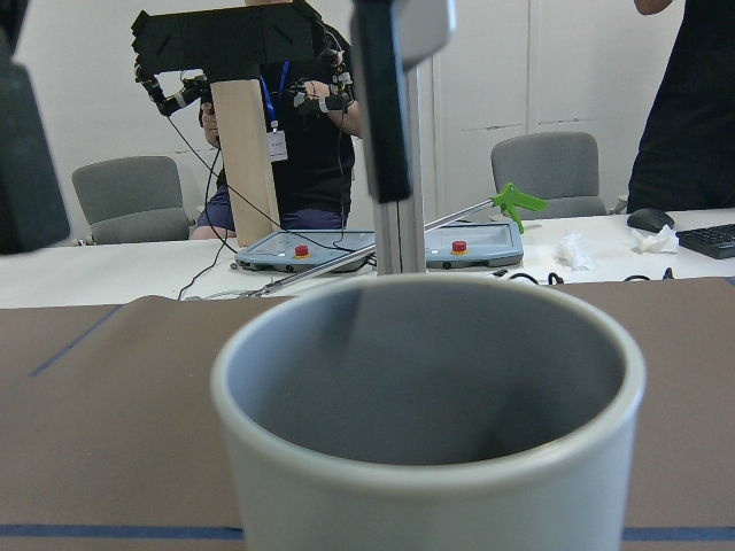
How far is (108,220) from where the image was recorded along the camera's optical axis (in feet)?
7.548

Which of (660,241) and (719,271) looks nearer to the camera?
(719,271)

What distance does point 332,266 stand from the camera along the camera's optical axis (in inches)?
40.69

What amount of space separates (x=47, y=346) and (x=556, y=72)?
2303mm

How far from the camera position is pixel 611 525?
0.099m

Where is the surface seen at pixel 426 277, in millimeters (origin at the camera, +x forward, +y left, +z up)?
(131, -14, -1)

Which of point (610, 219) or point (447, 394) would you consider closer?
point (447, 394)

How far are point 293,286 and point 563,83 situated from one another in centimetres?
188.9

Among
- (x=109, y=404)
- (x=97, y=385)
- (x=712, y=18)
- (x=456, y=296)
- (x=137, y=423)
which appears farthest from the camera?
(x=712, y=18)

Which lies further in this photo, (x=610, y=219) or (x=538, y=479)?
(x=610, y=219)

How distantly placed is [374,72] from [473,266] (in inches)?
36.63

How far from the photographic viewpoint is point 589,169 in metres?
1.985

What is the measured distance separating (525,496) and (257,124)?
125.9 cm

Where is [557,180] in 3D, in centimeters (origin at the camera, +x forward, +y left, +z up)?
(197.1, -70.0, 34.5)

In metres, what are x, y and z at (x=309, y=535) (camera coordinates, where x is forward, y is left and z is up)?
(0.086, 0.010, -0.043)

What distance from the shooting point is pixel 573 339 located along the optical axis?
4.65 inches

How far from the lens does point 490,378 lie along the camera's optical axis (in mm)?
131

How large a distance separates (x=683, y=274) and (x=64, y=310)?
99.8 centimetres

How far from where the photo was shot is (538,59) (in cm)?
232.0

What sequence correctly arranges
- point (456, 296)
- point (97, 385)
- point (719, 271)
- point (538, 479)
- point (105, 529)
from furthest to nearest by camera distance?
point (719, 271) > point (97, 385) > point (105, 529) > point (456, 296) > point (538, 479)

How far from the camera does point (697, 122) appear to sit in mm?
1242

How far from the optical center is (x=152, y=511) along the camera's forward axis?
0.369 m

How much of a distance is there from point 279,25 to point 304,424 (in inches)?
47.01
